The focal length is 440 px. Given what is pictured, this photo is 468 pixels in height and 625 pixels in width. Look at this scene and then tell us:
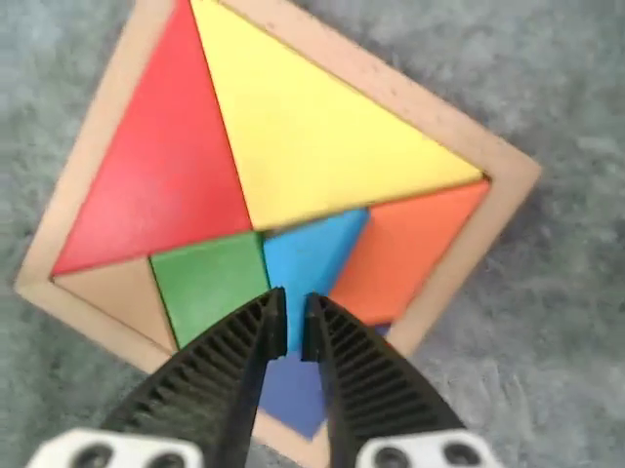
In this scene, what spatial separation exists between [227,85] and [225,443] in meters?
0.092

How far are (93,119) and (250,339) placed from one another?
8.1 centimetres

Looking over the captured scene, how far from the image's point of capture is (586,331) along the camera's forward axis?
140mm

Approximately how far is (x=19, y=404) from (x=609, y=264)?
0.212 meters

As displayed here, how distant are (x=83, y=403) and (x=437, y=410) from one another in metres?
0.138

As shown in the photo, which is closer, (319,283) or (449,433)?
(449,433)

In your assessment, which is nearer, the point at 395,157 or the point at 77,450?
the point at 77,450

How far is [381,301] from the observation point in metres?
0.135

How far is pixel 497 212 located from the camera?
0.418 ft

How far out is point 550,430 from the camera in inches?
5.81

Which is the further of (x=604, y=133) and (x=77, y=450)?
(x=604, y=133)

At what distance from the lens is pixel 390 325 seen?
13.7 cm

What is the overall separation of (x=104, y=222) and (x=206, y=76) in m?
0.055

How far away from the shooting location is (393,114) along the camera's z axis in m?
0.124

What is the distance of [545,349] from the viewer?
0.142 metres

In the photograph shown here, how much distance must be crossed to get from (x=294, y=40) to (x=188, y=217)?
60 millimetres

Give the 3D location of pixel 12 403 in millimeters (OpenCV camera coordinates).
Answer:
(-117, 64, 166)

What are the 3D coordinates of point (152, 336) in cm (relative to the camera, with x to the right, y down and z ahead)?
(-5.5, 3.3, 14.4)

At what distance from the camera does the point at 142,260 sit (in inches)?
5.43

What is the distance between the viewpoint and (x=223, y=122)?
0.415 feet

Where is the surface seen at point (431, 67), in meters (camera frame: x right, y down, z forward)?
(0.032, -0.049, 0.129)
